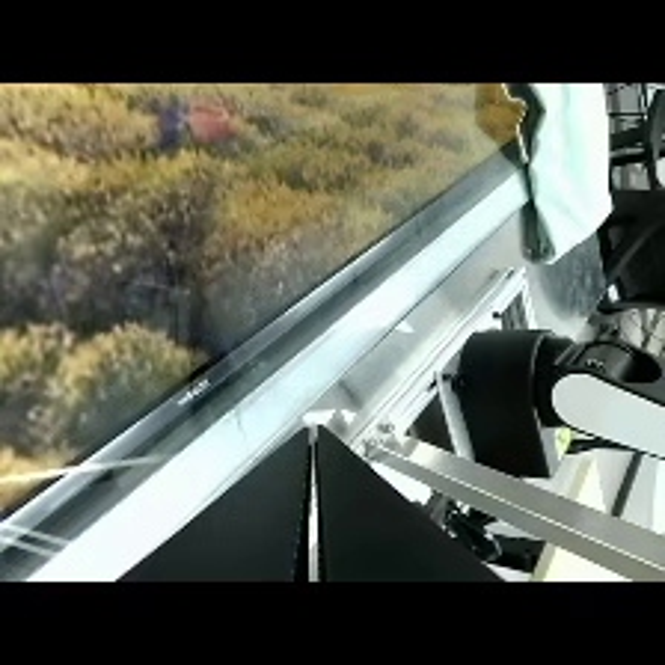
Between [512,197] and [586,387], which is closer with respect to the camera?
[586,387]

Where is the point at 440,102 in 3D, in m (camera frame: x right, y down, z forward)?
(0.126, -0.234, 0.689)

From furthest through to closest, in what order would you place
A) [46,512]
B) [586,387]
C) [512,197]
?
[512,197]
[586,387]
[46,512]

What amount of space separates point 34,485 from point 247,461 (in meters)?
0.147

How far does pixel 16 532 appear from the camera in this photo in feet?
1.147

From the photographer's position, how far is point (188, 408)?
43.8 centimetres

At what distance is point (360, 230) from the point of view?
23.16 inches

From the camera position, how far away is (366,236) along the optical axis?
595 mm

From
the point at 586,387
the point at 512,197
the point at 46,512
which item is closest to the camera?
the point at 46,512

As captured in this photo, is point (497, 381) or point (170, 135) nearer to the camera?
point (170, 135)

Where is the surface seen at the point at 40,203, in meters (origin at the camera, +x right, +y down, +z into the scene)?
(-0.134, -0.070, 0.355)

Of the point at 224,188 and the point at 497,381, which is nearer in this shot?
the point at 224,188

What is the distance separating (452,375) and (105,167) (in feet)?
1.260

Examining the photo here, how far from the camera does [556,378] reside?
1.976ft

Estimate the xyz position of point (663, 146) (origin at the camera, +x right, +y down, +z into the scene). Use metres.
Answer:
(0.936, -0.522, 1.889)

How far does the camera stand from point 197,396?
1.458 feet

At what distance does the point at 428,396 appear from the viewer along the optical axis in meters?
0.630

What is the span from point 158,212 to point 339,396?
208mm

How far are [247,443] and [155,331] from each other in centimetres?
10.1

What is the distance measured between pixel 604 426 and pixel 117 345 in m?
0.410

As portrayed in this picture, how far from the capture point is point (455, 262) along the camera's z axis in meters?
0.715

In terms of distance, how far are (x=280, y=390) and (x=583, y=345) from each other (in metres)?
0.299

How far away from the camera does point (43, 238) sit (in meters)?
0.357
